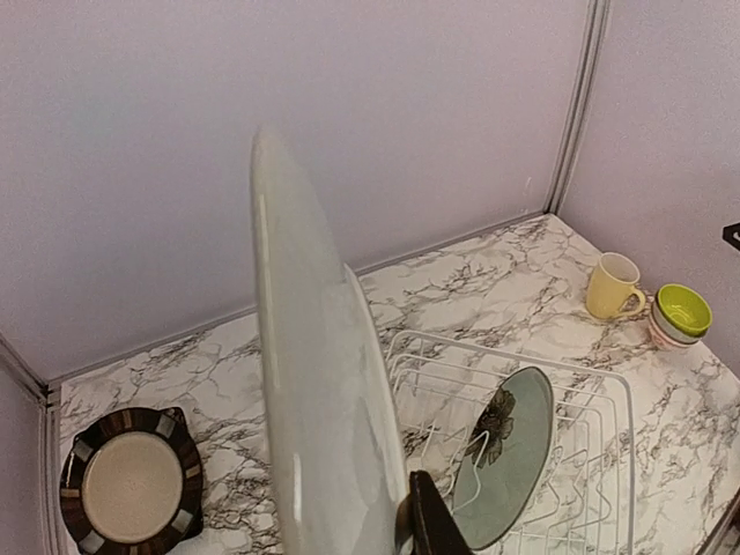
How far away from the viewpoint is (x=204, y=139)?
0.458 m

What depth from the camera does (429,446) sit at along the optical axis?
1.560 ft

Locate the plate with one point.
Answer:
(310, 382)

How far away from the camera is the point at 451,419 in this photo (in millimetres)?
505

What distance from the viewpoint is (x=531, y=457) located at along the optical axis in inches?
11.62

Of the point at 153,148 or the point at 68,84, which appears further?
the point at 153,148

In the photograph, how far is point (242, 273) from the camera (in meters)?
0.616

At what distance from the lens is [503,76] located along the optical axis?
0.611 m

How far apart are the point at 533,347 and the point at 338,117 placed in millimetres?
468

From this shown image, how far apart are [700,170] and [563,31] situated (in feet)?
1.228

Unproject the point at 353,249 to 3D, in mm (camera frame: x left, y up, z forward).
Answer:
(43, 65, 701)

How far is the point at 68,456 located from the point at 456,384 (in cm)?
57.5

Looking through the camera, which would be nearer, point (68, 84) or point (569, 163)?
point (68, 84)

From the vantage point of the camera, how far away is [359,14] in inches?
17.44

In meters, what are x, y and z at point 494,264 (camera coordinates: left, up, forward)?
(-0.229, 0.041, 0.742)

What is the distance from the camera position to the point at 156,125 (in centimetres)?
41.4

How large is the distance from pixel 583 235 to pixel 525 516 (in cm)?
70.0

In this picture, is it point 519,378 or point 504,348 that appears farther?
point 504,348
